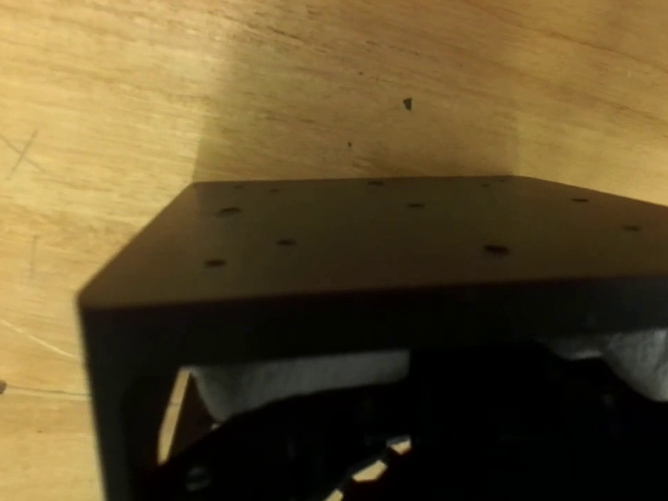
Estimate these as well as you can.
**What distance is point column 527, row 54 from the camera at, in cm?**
20.0 cm

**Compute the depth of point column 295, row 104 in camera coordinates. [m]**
0.193 m

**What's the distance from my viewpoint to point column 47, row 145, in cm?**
18.5 cm

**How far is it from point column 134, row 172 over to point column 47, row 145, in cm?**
3.0 cm

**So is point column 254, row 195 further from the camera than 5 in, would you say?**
yes

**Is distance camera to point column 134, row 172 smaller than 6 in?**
no

